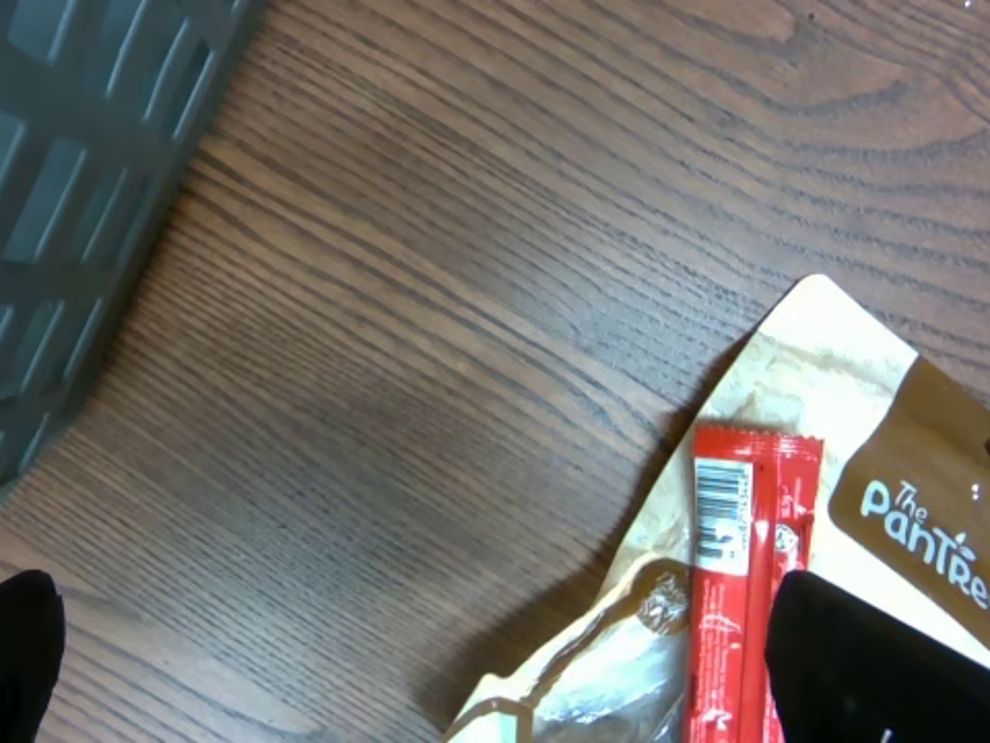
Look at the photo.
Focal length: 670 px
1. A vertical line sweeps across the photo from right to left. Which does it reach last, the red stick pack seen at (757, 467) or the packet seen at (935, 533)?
the red stick pack
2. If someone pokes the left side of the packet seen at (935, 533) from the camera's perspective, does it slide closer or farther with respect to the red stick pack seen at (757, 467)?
farther
